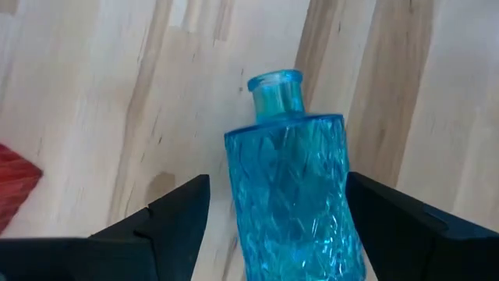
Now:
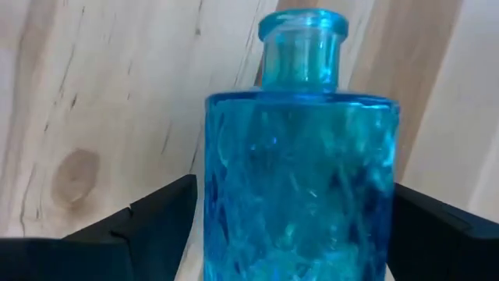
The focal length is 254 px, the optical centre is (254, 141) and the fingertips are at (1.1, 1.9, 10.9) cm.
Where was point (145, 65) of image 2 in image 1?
[206, 113]
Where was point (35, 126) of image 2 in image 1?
[135, 156]
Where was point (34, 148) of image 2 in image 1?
[135, 171]
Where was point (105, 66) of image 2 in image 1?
[180, 115]
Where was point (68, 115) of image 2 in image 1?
[156, 148]
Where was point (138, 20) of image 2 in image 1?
[202, 85]
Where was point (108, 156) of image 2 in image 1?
[181, 175]
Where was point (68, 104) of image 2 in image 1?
[156, 141]
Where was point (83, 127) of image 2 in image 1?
[166, 156]
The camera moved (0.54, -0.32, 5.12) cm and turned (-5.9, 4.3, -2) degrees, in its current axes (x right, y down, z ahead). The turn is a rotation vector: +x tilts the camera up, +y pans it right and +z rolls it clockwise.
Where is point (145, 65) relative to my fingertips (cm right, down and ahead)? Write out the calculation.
In image 1: (206, 113)
Lens distortion: small
With the camera's turn undone = (206, 113) rotated by (5.9, -4.3, 2) degrees = (186, 83)
Disparity in x = 186 − 145 = 41 px
Pixels from centre = 186 − 254 = -68 px
Depth = (focal length × move right − pixels from centre × move ahead) ÷ disparity = (254 × 0.54 − (-68) × 5.12) ÷ 41 = (137.16 − (-348.16)) ÷ 41 = 485.32 ÷ 41 = 11.8 cm
Right of the camera = (x − centre x) × depth ÷ focal length = (145 − 254) × 11.8 ÷ 254 = -5.1 cm
Down from the camera = (y − centre y) × depth ÷ focal length = (65 − 141) × 11.8 ÷ 254 = -3.5 cm
Offset = (right, down, depth) − fingertips = (-5.1, -3.5, 11.8) − (1.1, 1.9, 10.9) = (-6.2, -5.4, 0.9) cm
Between the fingers? no
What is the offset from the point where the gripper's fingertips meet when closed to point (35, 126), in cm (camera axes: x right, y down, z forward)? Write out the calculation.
In image 1: (135, 156)
Lens distortion: small
With the camera's turn undone = (135, 156) rotated by (5.9, -4.3, 2) degrees = (111, 125)
Disparity in x = 111 − 35 = 76 px
Pixels from centre = 111 − 254 = -143 px
Depth = (focal length × move right − pixels from centre × move ahead) ÷ disparity = (254 × 0.54 − (-143) × 5.12) ÷ 76 = (137.16 − (-732.16)) ÷ 76 = 869.32 ÷ 76 = 11.4 cm
Right of the camera ≈ -10.0 cm
Down from the camera ≈ -0.7 cm
Offset = (right, down, depth) − fingertips = (-10.0, -0.7, 11.4) − (1.1, 1.9, 10.9) = (-11.1, -2.6, 0.5) cm
Between the fingers? no
